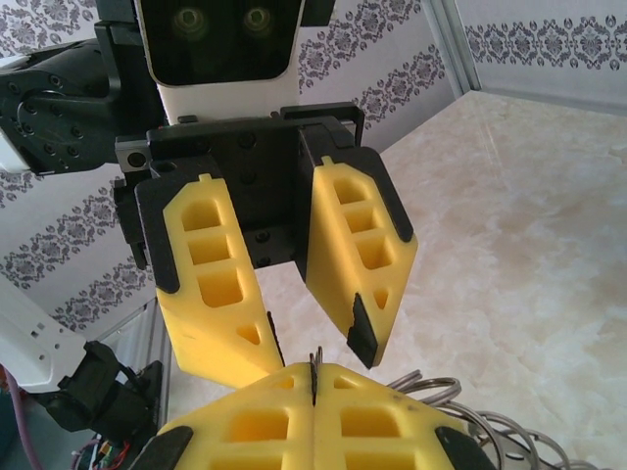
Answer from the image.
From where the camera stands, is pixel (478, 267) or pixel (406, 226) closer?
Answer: pixel (406, 226)
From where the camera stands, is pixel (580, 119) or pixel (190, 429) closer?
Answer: pixel (190, 429)
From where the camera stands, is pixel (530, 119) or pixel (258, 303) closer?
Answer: pixel (258, 303)
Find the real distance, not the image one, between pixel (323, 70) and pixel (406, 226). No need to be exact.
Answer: 651 mm
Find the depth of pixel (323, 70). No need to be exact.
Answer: 701 mm
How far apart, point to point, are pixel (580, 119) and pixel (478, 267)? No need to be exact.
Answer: 273 mm
